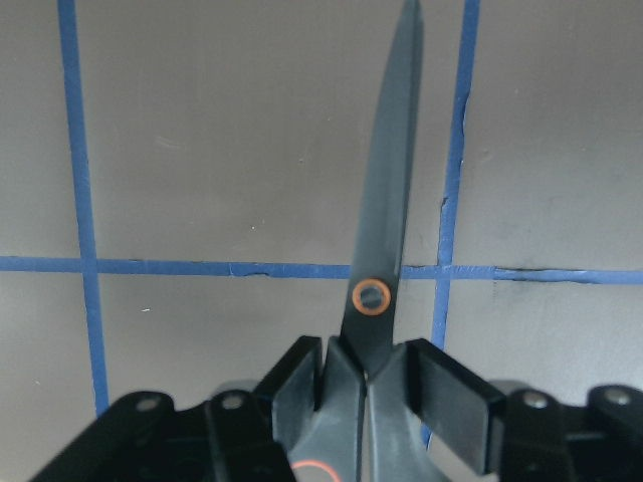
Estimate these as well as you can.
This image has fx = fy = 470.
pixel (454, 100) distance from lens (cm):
29.8
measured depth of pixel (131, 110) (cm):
28.7
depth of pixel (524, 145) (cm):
30.8
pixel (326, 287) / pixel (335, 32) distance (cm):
16.4
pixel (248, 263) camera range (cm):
31.6
